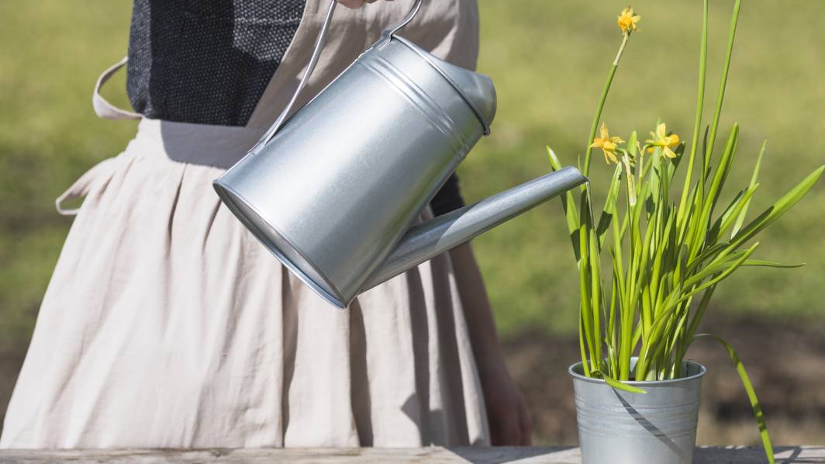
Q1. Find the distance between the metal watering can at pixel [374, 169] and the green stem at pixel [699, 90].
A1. Close to 0.26 metres.

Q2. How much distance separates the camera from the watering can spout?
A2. Approximately 1.30 metres.

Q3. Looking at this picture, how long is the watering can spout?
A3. Around 0.19 metres, longest side.

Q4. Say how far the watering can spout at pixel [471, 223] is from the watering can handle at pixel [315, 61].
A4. It comes to 0.17 metres.

